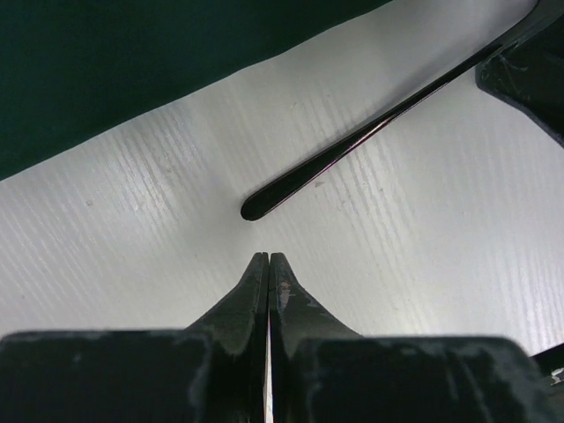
Which would the camera see as farther away: the spot at (49,143) or the spot at (521,277)?
The spot at (521,277).
Out of the spot at (477,52) and the spot at (339,306), which is closer in?
The spot at (477,52).
How far away from the viewer does the spot at (536,72) sit?
Roughly 140mm.
Give the depth of the spot at (70,276) relative to the camera.
Roughly 173mm.
Is the camera more than 300mm away from the spot at (344,33)? (yes/no)
No.
Kindly provide the distance between the spot at (49,143) and the spot at (536,72).
Roughly 186mm.
